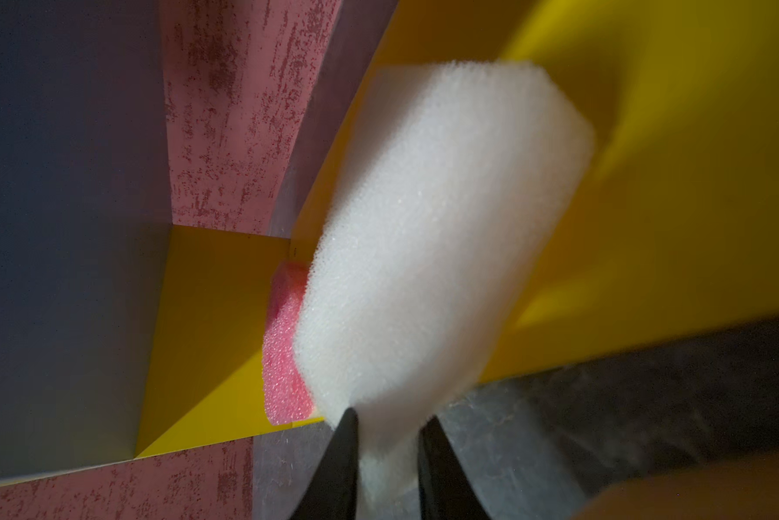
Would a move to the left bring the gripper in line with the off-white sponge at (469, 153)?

no

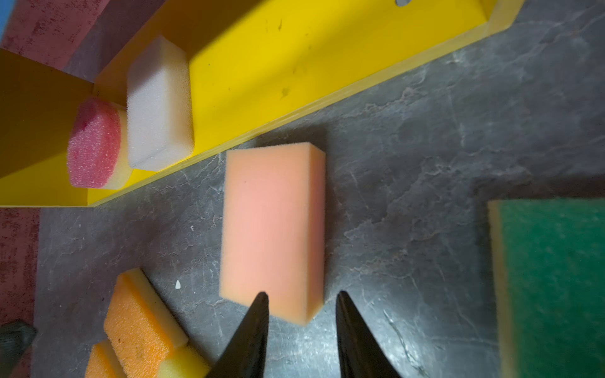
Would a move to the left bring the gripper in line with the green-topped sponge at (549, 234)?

no

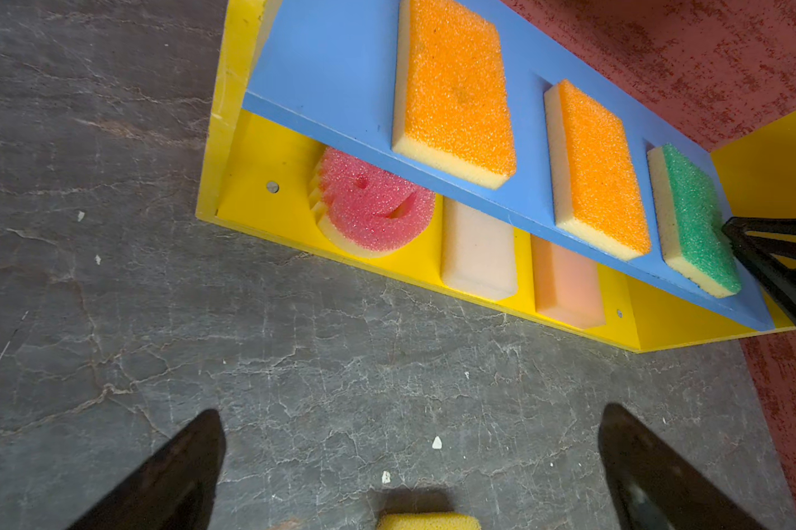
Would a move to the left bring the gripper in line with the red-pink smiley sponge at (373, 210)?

yes

